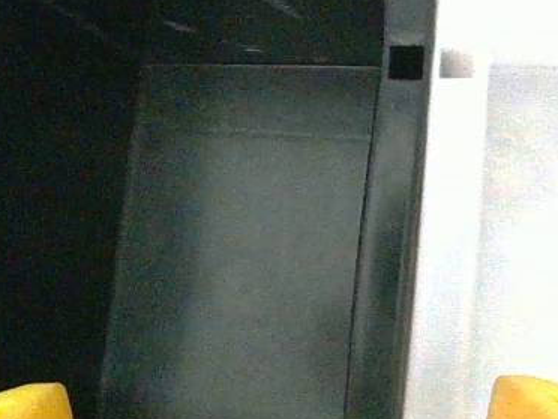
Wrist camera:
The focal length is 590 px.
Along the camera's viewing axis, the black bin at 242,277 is 20.0 cm out.
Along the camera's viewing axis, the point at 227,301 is 20.1 cm out.
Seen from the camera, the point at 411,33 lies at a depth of 11.4 cm.
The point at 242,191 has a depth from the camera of 20.3 cm.
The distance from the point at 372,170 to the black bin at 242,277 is 9.6 cm.
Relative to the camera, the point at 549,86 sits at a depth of 17.5 cm.
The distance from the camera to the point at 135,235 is 21.3 cm.
